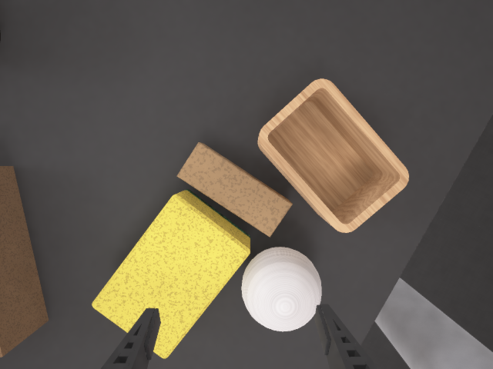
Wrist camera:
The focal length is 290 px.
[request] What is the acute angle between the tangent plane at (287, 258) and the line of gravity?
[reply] 24°.
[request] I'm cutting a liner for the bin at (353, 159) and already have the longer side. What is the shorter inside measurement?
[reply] 1.9 inches.
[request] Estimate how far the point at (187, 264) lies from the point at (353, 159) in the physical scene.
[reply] 5.7 inches.
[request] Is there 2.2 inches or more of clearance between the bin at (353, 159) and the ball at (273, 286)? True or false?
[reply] False.
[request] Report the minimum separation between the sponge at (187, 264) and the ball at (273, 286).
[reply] 0.2 inches.
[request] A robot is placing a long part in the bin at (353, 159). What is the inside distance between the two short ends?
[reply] 3.0 inches.
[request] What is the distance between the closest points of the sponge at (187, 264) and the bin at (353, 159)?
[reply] 2.0 inches.
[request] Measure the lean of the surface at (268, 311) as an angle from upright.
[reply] 66°.
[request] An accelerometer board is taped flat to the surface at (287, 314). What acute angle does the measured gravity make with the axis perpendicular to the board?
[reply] 11°.
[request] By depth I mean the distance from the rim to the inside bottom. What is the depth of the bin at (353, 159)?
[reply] 1.6 inches.
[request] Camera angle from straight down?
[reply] 5°.
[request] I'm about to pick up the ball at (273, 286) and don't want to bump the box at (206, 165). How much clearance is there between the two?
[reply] 0.3 inches.
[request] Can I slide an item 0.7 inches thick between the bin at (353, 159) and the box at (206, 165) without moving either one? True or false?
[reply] False.
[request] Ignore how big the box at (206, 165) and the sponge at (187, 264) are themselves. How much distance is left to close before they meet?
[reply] 0.3 inches.
